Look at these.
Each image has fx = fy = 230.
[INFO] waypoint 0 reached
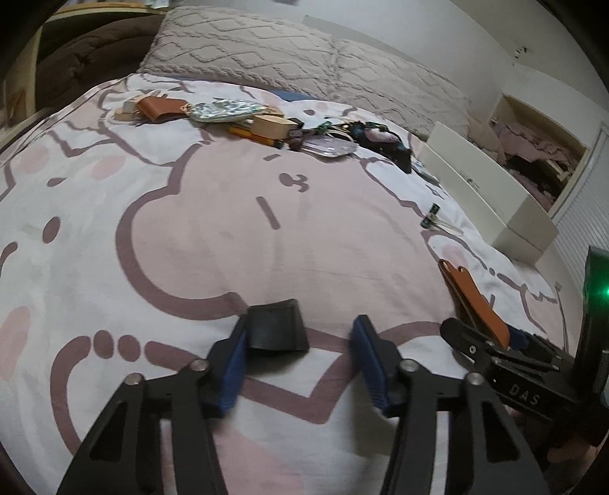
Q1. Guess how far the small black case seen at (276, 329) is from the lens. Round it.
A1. Relative to the camera, the small black case seen at (276, 329) sits at a depth of 10 centimetres.

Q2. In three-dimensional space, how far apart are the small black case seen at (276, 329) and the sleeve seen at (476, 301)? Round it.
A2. The small black case seen at (276, 329) and the sleeve seen at (476, 301) sit about 16 centimetres from each other.

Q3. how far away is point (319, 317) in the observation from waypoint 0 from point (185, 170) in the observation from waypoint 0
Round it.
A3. The distance from point (185, 170) in the observation from waypoint 0 to point (319, 317) in the observation from waypoint 0 is 16 centimetres.

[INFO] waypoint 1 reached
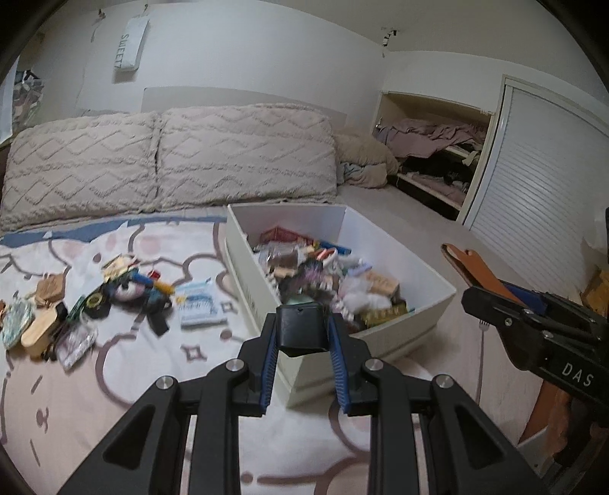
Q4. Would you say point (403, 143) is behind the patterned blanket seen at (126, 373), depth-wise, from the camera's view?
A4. yes

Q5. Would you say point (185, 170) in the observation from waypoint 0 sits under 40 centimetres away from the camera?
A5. yes

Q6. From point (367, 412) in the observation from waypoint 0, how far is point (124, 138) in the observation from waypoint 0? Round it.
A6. In the real scene, point (367, 412) in the observation from waypoint 0 and point (124, 138) in the observation from waypoint 0 are separated by 33 centimetres, point to point.

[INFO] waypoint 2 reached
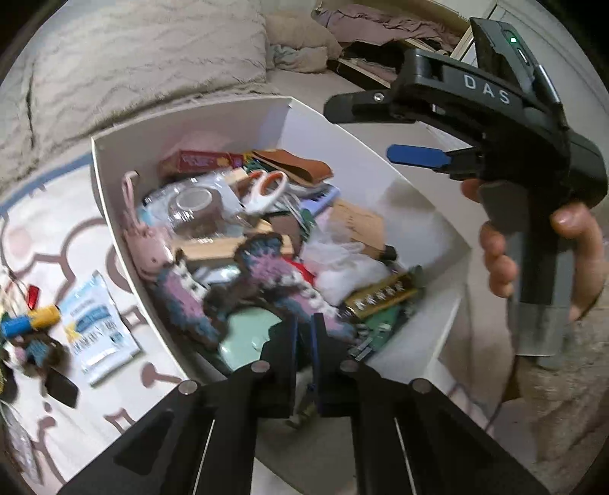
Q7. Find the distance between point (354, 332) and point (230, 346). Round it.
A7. The distance from point (354, 332) to point (230, 346) is 10 centimetres.

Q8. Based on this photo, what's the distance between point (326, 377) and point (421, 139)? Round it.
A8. The segment joining point (326, 377) and point (421, 139) has a length of 89 centimetres.

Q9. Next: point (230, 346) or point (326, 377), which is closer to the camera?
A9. Of the two, point (230, 346) and point (326, 377), the one nearest the camera is point (326, 377).

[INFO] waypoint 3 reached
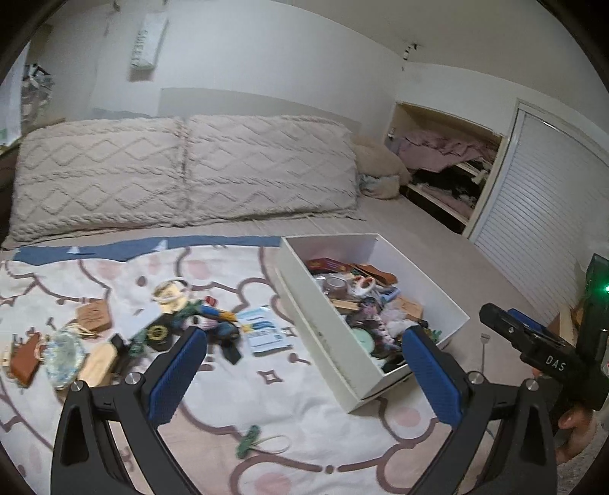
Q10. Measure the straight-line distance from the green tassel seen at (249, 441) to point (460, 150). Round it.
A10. The distance separating the green tassel seen at (249, 441) and point (460, 150) is roughly 145 centimetres.

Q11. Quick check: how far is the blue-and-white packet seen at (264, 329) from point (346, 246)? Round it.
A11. The distance from the blue-and-white packet seen at (264, 329) to point (346, 246) is 27 centimetres.

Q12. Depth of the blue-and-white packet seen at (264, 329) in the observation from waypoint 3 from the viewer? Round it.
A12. From the lens, the blue-and-white packet seen at (264, 329) in the observation from waypoint 3 is about 37 centimetres away.

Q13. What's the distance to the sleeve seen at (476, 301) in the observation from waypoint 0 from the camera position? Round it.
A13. In camera coordinates, the sleeve seen at (476, 301) in the observation from waypoint 0 has a depth of 15 centimetres.

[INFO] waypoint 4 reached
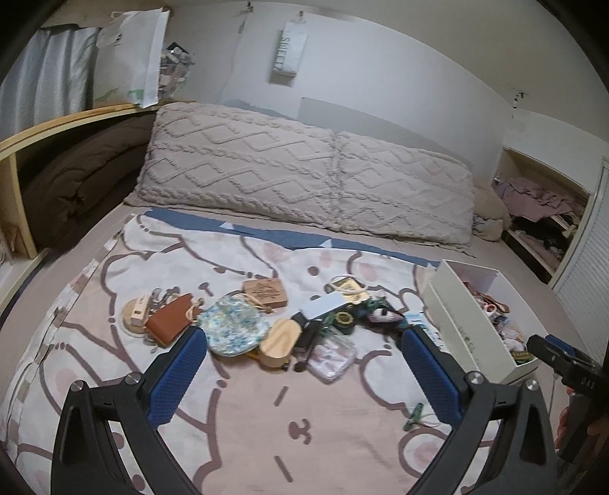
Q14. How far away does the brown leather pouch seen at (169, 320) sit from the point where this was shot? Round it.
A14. The brown leather pouch seen at (169, 320) appears at a camera distance of 29 centimetres.

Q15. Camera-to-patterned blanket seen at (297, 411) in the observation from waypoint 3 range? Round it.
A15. The patterned blanket seen at (297, 411) in the observation from waypoint 3 sits 28 centimetres from the camera.

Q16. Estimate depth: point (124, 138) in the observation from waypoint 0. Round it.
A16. Point (124, 138) in the observation from waypoint 0 appears at a camera distance of 18 centimetres.

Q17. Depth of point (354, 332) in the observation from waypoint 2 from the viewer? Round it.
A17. Looking through the camera, point (354, 332) in the observation from waypoint 2 is about 18 centimetres away.

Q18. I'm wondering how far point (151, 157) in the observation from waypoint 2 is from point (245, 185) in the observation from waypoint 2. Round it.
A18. Point (245, 185) in the observation from waypoint 2 and point (151, 157) in the observation from waypoint 2 sit about 12 centimetres from each other.

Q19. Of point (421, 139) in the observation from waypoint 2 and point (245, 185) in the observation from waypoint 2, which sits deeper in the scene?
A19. Between point (421, 139) in the observation from waypoint 2 and point (245, 185) in the observation from waypoint 2, the one lying at greater depth is point (421, 139) in the observation from waypoint 2.

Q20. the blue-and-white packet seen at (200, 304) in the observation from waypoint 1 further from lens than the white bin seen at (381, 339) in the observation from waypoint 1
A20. yes

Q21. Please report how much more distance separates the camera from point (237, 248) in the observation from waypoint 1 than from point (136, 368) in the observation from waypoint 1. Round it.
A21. Point (237, 248) in the observation from waypoint 1 is farther from the camera than point (136, 368) in the observation from waypoint 1 by 12 centimetres.

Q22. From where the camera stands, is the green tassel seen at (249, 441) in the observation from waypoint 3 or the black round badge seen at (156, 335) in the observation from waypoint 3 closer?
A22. Comparing the green tassel seen at (249, 441) in the observation from waypoint 3 and the black round badge seen at (156, 335) in the observation from waypoint 3, the smaller distance from the camera belongs to the green tassel.

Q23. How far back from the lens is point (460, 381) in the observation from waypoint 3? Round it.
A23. Along the camera's viewing axis, point (460, 381) in the observation from waypoint 3 is 6 centimetres out.

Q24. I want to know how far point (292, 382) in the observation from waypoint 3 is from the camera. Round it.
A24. The range from the camera to point (292, 382) in the observation from waypoint 3 is 31 centimetres.

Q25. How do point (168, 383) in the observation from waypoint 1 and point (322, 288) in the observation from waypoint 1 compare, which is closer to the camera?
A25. Between point (322, 288) in the observation from waypoint 1 and point (168, 383) in the observation from waypoint 1, the nearer to the camera turns out to be point (168, 383) in the observation from waypoint 1.

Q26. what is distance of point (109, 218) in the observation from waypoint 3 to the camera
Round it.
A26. The camera is separated from point (109, 218) in the observation from waypoint 3 by 48 centimetres.

